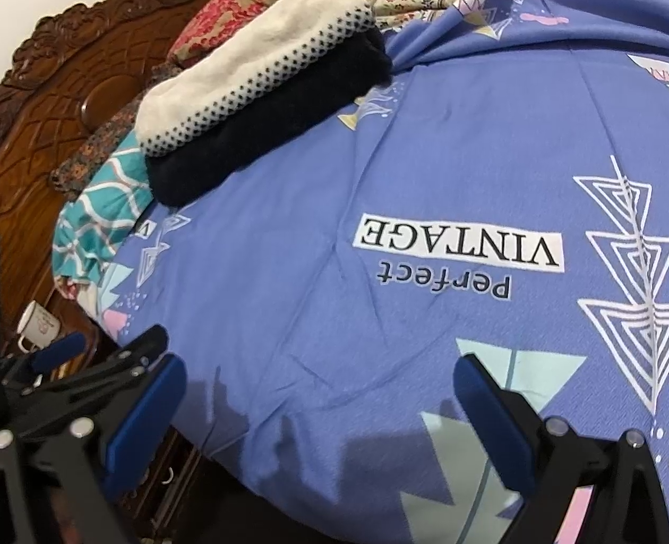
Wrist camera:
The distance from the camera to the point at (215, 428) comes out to 24.3 centimetres.
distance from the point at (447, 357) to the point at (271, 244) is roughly 21.9 centimetres
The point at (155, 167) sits 47.5 centimetres from the camera.
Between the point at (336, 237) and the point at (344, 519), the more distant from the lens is the point at (336, 237).
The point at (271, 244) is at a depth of 34.5 centimetres.
